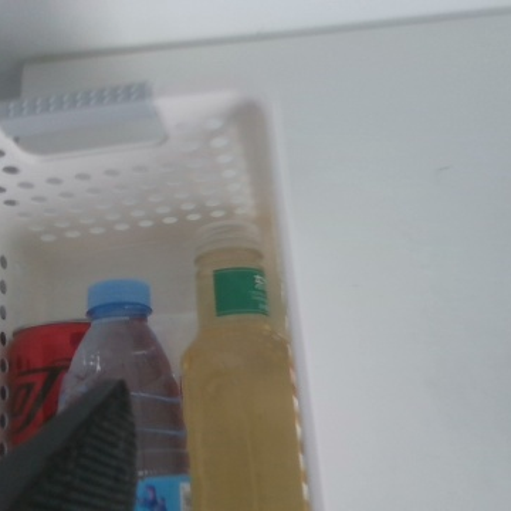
From the fingertips, the distance to the red soda can near (x=40, y=383) comes to 270 millimeters.
The distance from the fingertips to the green label near (x=242, y=291) is 229 millimeters.
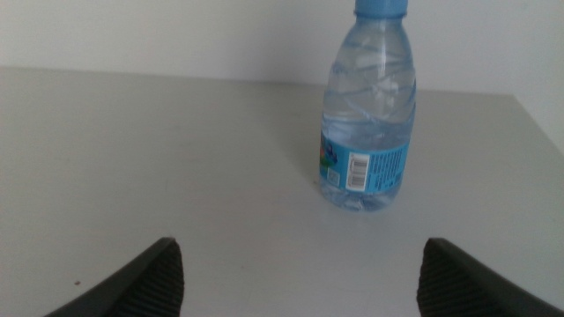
From the fingertips, the distance to the bottle near (x=368, y=114) comes to 175 millimeters.
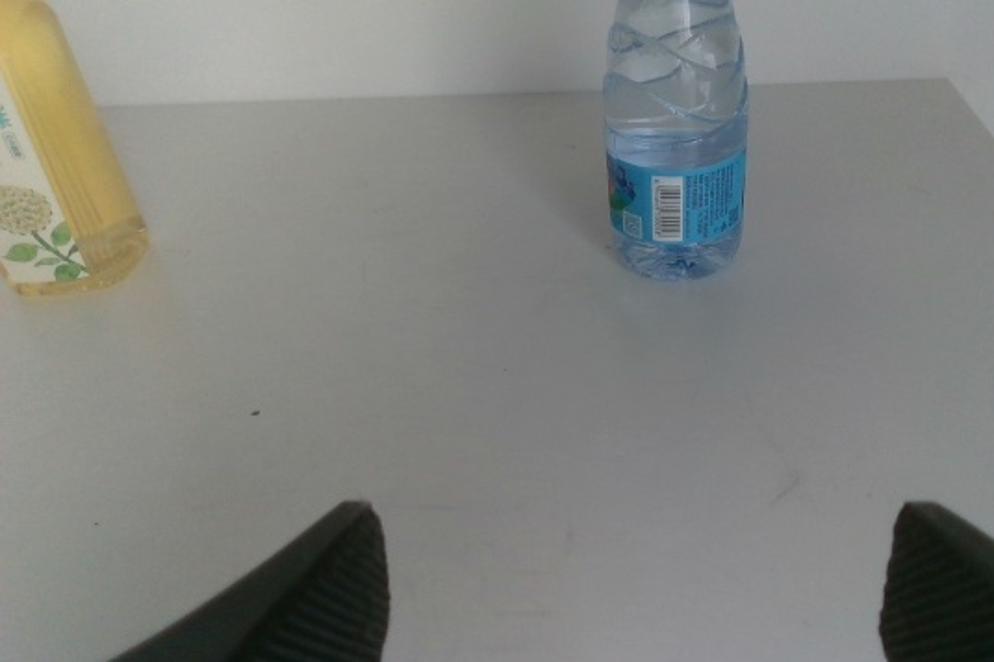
From the fingertips, the distance to the tea bottle near (x=54, y=167) comes to 395 millimeters.
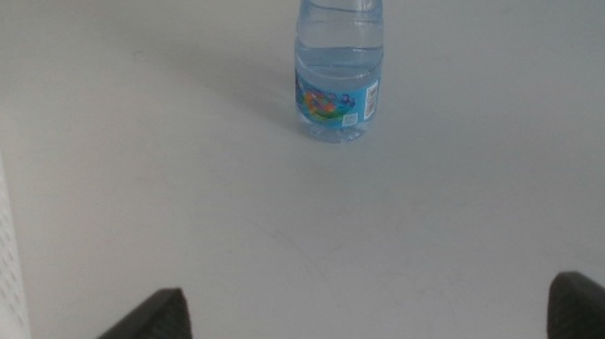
From the fingertips, the distance to the bottle near (x=340, y=67) comes to 311 millimeters.
